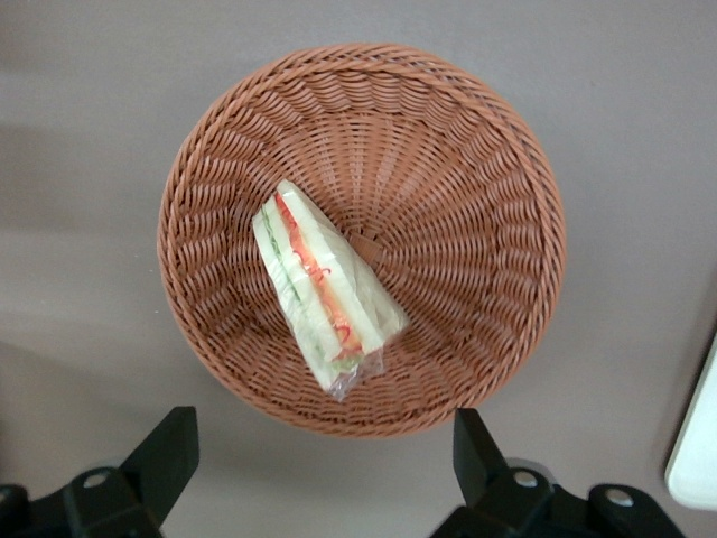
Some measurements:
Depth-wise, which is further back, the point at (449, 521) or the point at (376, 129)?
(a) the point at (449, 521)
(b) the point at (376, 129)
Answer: b
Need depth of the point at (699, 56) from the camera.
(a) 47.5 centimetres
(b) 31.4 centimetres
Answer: b
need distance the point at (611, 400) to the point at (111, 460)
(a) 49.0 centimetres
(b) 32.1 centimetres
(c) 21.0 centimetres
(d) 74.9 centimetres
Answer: a
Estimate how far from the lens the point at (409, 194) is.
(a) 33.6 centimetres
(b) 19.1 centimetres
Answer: a
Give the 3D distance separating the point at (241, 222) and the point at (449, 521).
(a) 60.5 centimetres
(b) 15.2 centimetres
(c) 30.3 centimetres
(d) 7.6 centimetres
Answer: c
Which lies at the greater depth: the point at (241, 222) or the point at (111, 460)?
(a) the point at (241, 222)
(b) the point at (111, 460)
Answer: b
